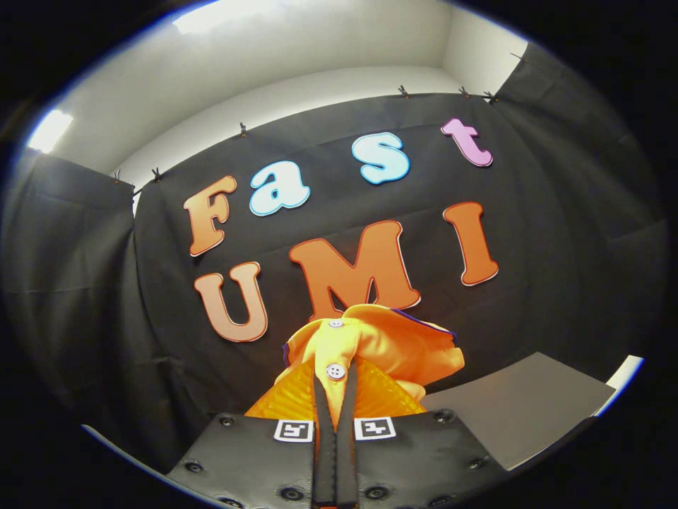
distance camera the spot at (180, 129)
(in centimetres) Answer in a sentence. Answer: The spot at (180, 129) appears at a camera distance of 148.5 centimetres.
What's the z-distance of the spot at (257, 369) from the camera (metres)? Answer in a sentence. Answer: The distance between the lens and the spot at (257, 369) is 0.759 metres.
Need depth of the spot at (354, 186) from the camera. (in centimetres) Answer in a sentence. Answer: From where the picture was taken, the spot at (354, 186) is about 84.0 centimetres away.
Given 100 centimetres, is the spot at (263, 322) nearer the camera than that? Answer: Yes
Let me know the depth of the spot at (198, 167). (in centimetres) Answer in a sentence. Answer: In camera coordinates, the spot at (198, 167) has a depth of 94.9 centimetres.
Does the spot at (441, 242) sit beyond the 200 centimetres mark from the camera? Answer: No
